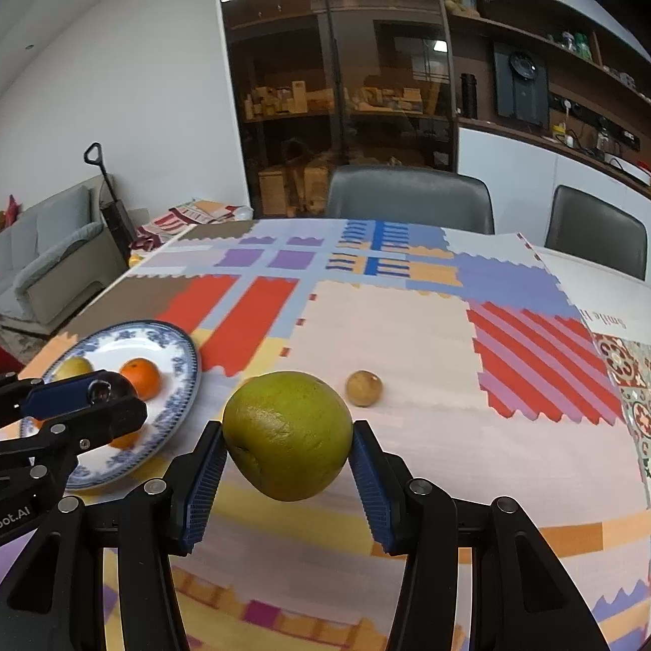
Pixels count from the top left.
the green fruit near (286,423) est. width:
1.8 inches
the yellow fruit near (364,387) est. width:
1.1 inches
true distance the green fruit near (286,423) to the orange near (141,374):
7.8 inches
